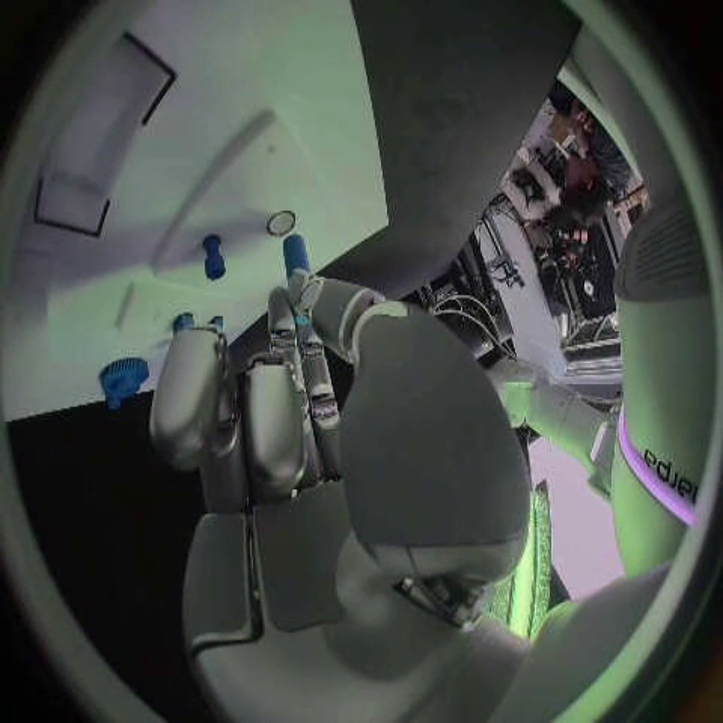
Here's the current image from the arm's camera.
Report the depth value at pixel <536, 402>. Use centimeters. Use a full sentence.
Pixel <536, 402> lies at roughly 32.9 centimeters from the camera.
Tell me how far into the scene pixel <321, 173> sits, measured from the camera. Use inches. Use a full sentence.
Measured from the camera, pixel <321, 173> is 4.4 inches away.
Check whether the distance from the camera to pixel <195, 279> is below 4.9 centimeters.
No
